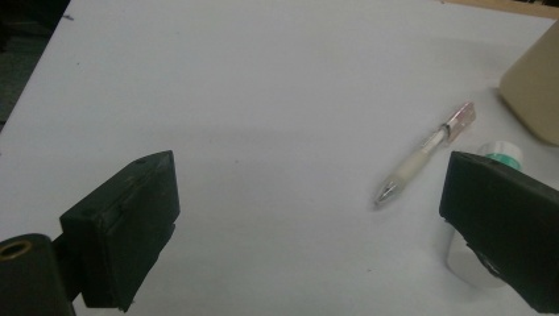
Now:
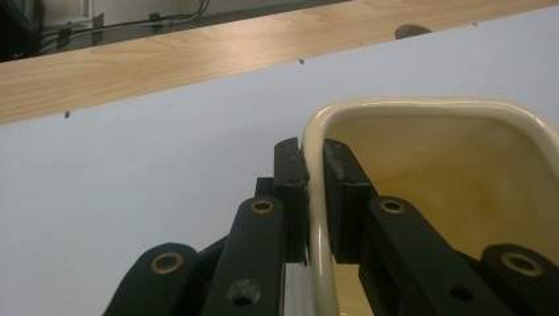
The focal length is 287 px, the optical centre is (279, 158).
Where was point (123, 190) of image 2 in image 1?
[346, 22]
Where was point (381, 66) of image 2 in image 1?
[494, 20]
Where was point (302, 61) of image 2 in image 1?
[442, 3]
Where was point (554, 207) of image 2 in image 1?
out of view
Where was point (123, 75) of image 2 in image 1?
out of view
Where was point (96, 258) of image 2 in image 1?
[340, 45]
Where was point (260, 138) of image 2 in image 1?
[425, 28]
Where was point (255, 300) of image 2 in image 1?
on the gripper
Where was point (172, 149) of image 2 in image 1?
[371, 15]
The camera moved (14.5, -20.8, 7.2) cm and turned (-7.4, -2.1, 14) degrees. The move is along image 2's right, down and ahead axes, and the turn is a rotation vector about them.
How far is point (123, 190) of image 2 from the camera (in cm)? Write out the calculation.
In image 1: (346, 22)
Lens distortion: small
With the camera's turn undone = (346, 22) rotated by (7.4, 2.1, -14) degrees = (320, -43)
Parallax in y = -43 - 190 = -233 px
Pixels from centre = -43 - 158 = -201 px
Depth = (focal length * move down - pixels from centre * move ahead) / parallax = (287 * (-20.8) - (-201) * 7.2) / (-233) = (-5969.6 - (-1447.2)) / (-233) = -4522.4 / (-233) = 19.4 cm
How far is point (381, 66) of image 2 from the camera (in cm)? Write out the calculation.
In image 1: (494, 20)
Lens distortion: small
With the camera's turn undone = (494, 20) rotated by (7.4, 2.1, -14) degrees = (481, -91)
Parallax in y = -91 - 66 = -157 px
Pixels from centre = -91 - 158 = -249 px
Depth = (focal length * move down - pixels from centre * move ahead) / parallax = (287 * (-20.8) - (-249) * 7.2) / (-157) = (-5969.6 - (-1792.8)) / (-157) = -4176.8 / (-157) = 26.6 cm
